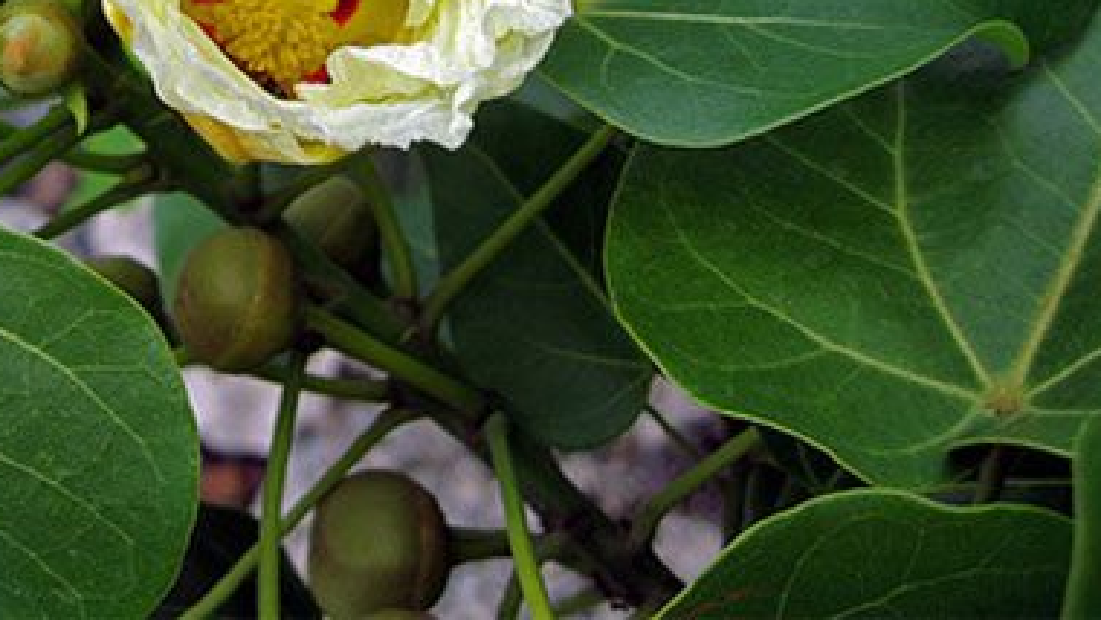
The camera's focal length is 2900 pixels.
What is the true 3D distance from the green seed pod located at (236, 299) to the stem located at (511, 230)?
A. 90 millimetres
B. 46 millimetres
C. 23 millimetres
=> B. 46 millimetres
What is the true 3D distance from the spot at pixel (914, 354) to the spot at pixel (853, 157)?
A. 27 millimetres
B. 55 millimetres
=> A. 27 millimetres
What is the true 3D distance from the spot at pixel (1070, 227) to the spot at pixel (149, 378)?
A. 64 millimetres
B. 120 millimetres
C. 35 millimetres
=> B. 120 millimetres
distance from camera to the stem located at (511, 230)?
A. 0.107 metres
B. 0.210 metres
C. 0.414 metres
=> C. 0.414 metres
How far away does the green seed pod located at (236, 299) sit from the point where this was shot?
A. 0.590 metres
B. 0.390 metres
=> B. 0.390 metres
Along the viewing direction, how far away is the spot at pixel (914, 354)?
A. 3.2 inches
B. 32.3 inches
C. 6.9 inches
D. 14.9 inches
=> D. 14.9 inches
